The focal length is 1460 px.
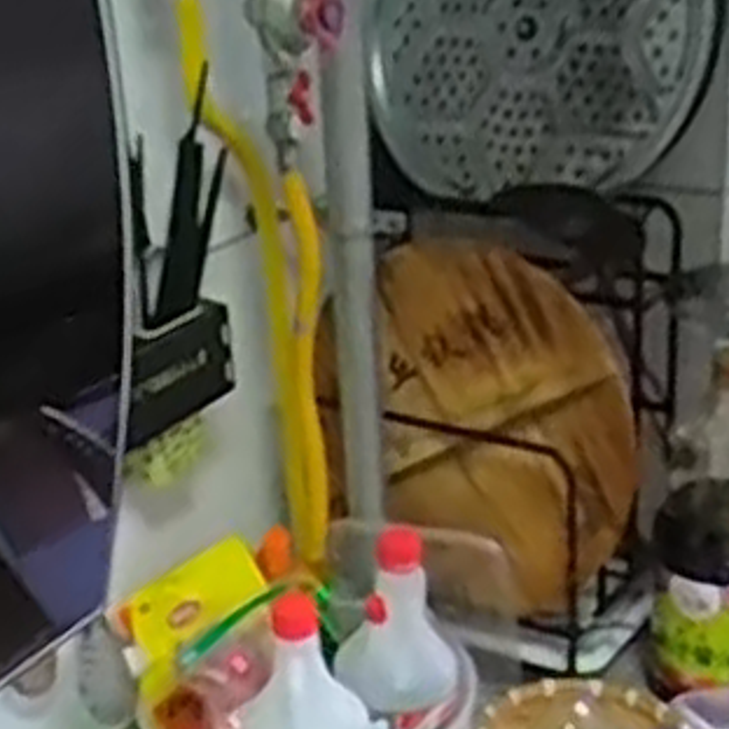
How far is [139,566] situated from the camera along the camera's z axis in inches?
43.27

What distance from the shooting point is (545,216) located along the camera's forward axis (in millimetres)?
1177

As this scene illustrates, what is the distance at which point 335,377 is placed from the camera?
112.5cm

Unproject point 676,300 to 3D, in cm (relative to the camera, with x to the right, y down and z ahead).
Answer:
(24.1, -4.9, 113.9)

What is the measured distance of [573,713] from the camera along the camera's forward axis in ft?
3.435

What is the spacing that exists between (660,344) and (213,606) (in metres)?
0.417

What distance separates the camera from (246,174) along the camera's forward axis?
3.487 feet

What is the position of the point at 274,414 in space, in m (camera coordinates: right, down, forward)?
(-0.070, 0.039, 1.129)

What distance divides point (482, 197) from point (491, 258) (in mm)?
115

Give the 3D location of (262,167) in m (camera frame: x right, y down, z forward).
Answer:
(-0.071, -0.137, 1.041)

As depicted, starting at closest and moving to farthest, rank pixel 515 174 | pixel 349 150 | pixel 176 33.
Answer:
pixel 176 33, pixel 349 150, pixel 515 174

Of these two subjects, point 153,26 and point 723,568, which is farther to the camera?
point 723,568

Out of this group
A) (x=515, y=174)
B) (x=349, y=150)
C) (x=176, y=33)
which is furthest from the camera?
(x=515, y=174)

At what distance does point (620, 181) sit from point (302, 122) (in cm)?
29.1

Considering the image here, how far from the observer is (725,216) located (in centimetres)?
116.6

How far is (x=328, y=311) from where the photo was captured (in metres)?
1.108

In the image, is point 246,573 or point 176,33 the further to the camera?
point 246,573

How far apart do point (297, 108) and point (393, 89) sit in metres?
0.268

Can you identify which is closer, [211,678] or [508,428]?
[211,678]

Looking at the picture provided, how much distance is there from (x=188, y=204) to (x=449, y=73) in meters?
0.325

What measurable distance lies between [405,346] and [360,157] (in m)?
0.174

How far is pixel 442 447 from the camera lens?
112.6cm

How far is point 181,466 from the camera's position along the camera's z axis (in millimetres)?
1020
